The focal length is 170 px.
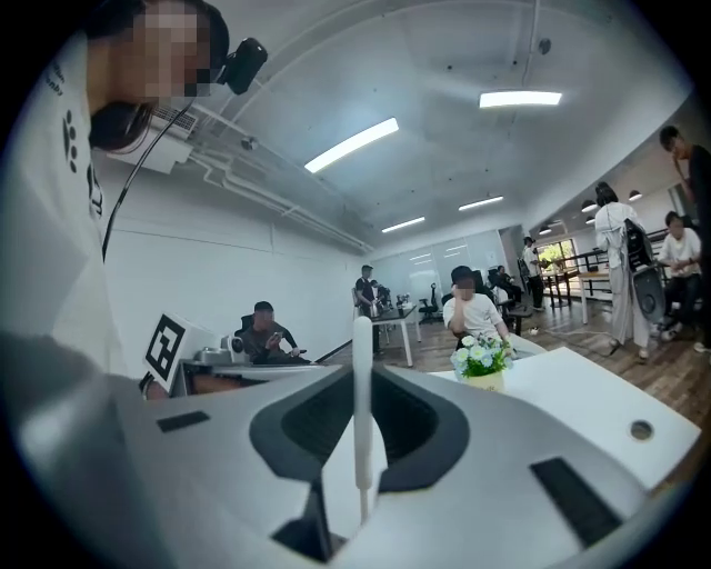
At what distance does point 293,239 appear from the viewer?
310.2cm

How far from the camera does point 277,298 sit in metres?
2.552

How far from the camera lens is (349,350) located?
357.5cm

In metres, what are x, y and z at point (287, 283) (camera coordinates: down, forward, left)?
(0.035, 2.792, 1.304)

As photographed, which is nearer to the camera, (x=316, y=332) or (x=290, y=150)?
(x=290, y=150)

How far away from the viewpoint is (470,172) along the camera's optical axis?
11.202ft

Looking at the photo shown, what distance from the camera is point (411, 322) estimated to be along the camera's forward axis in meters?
4.661

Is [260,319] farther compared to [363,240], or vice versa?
[363,240]

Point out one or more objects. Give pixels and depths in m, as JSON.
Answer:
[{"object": "toothbrush", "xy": [361, 346], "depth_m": 0.103}]

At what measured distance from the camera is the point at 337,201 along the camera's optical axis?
4.109 meters

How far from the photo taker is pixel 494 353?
13.68 inches

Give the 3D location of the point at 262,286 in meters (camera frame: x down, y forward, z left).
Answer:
(0.065, 2.357, 1.519)

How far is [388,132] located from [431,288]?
13.693 ft

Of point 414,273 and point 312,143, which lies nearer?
point 312,143

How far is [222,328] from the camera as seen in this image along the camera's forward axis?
1705 mm

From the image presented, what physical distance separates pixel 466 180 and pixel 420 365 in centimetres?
468.5

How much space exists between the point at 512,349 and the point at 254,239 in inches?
118.89

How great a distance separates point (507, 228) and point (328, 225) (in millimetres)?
5300
